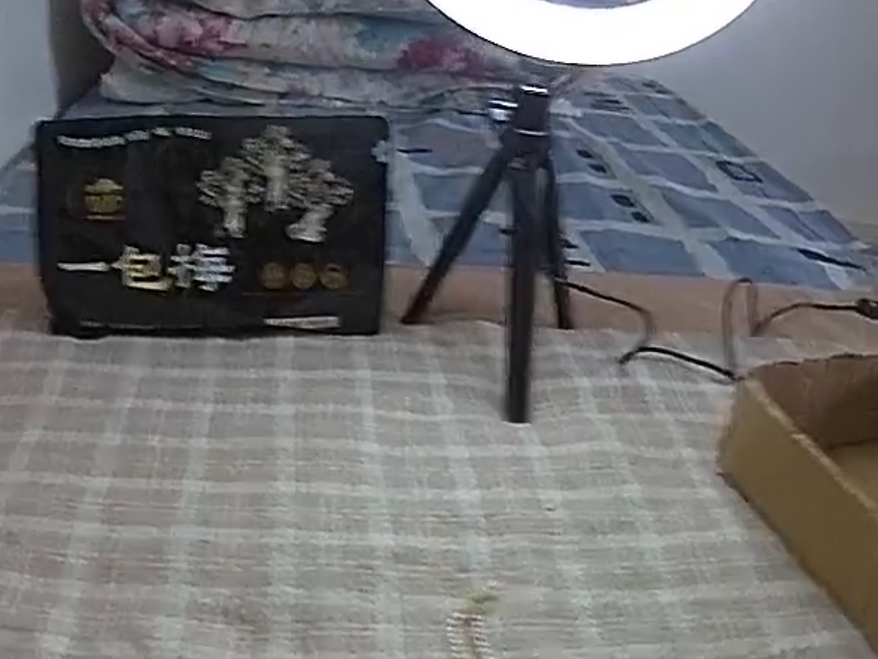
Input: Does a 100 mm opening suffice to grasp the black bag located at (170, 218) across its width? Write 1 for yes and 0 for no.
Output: 0
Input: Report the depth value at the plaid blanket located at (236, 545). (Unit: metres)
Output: roughly 0.447 m
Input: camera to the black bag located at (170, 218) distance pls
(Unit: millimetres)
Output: roughly 589 mm
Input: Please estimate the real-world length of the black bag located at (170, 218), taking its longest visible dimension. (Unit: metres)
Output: roughly 0.232 m
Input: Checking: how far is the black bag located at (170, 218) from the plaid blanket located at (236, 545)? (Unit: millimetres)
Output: roughly 248 mm
